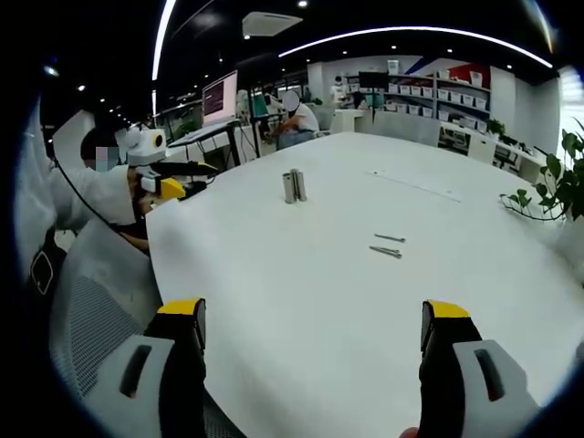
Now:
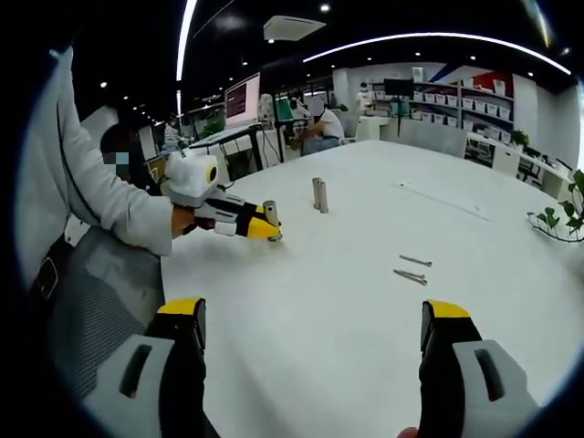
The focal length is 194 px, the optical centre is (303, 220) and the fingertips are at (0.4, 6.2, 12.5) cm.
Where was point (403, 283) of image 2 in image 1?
[379, 258]
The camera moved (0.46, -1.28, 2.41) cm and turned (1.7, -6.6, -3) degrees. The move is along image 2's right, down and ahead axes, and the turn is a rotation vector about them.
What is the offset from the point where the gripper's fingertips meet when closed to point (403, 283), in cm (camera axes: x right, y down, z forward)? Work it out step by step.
Same point in image 1: (379, 258)
Lens distortion: too large to triangulate
Depth ≈ 21.8 cm
Right of the camera ≈ 13.0 cm
Down from the camera ≈ 8.3 cm
Offset = (right, down, depth) − fingertips = (13.0, 8.3, 21.8) − (0.4, 6.2, 12.5) = (12.6, 2.1, 9.3) cm
Between the fingers? no
